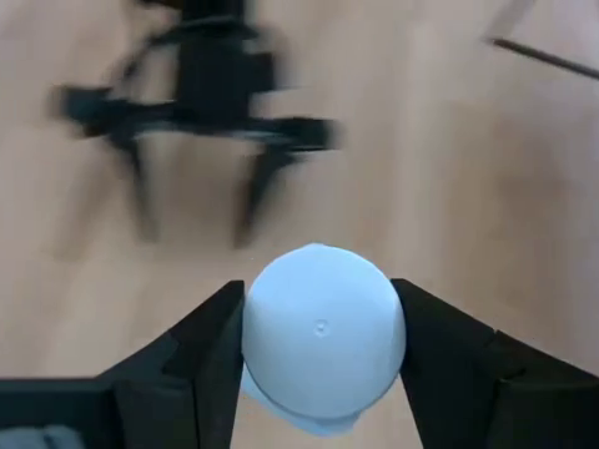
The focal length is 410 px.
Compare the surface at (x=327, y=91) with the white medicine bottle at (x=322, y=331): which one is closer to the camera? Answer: white medicine bottle at (x=322, y=331)
